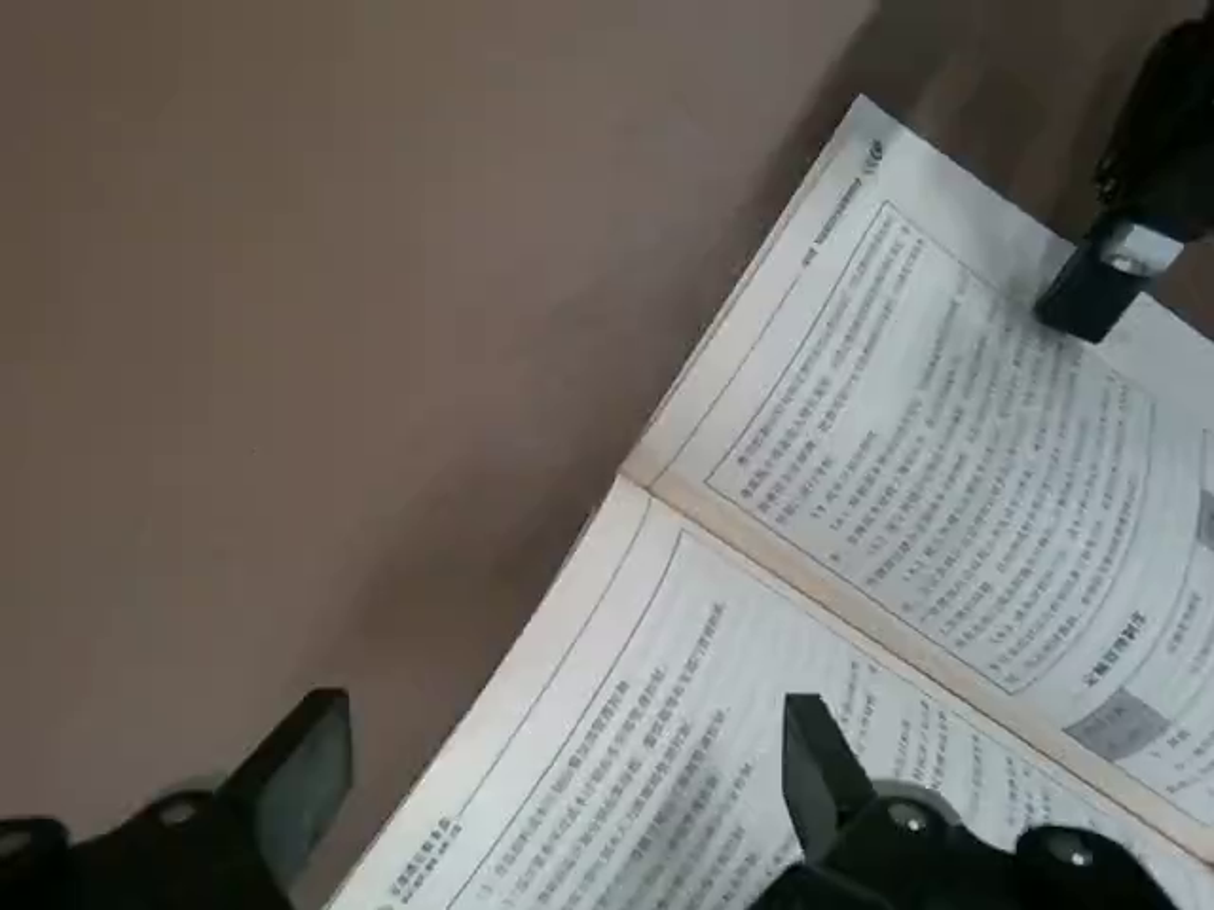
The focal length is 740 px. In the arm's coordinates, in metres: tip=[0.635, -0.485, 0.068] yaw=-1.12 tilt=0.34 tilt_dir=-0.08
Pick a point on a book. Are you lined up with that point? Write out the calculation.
Book: at (903, 503)
Spot straight below the gripper: (558, 685)
Gap right in the picture ≈ 0.107 m
Gap up in the picture ≈ 0.051 m
Picture right, in the arm's axes = (cos(yaw), sin(yaw)) = (cos(-1.12), sin(-1.12)) = (0.436, -0.900)
Picture up, in the arm's axes = (-sin(yaw), cos(yaw)) = (0.900, 0.436)
Move = gap right · picture right + gap up · picture up = 0.107 · (0.436, -0.900) + 0.051 · (0.900, 0.436) = (0.093, -0.074) m
Goal = tip + move = (0.635, -0.485) + (0.093, -0.074) = (0.728, -0.559) m
Length of the move = √(0.093² + (-0.074)²) = 0.119 m
Lined up (within 0.02 m)? 0.119 ≥ 0.02, so no
